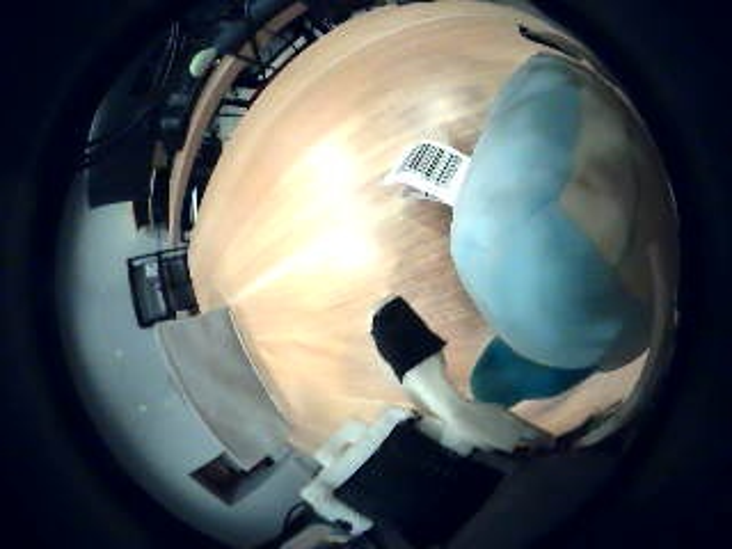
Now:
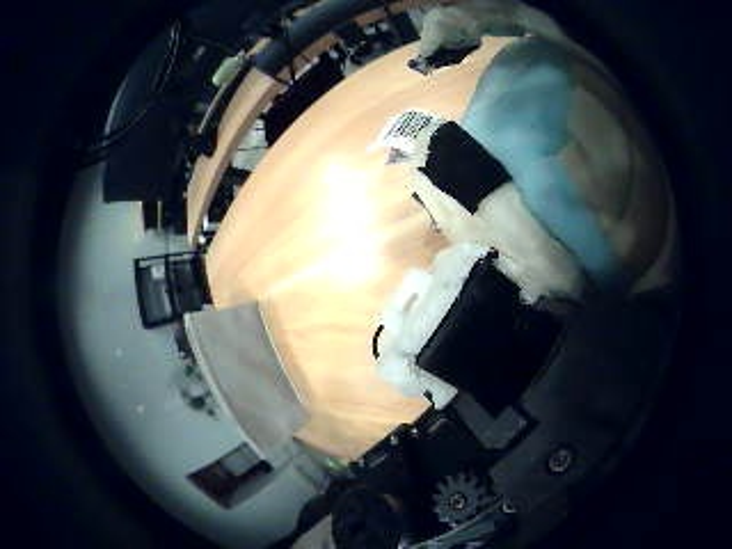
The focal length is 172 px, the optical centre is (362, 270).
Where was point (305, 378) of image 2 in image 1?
[284, 394]
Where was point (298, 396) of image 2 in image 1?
[279, 410]
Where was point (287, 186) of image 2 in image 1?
[245, 174]
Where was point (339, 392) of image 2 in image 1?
[319, 413]
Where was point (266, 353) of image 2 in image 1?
[241, 366]
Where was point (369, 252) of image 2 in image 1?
[335, 260]
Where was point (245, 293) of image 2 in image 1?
[220, 298]
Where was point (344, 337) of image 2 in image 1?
[315, 362]
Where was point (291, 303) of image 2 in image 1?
[258, 315]
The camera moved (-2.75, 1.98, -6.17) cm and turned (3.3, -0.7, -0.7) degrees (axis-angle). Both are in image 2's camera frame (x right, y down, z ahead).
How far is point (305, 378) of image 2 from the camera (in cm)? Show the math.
Match in image 1: (284, 394)
Lens distortion: too large to triangulate
Estimated depth ≈ 30.8 cm
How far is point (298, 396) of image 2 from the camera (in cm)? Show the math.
Match in image 1: (279, 410)
Lens distortion: too large to triangulate
Estimated depth ≈ 32.8 cm
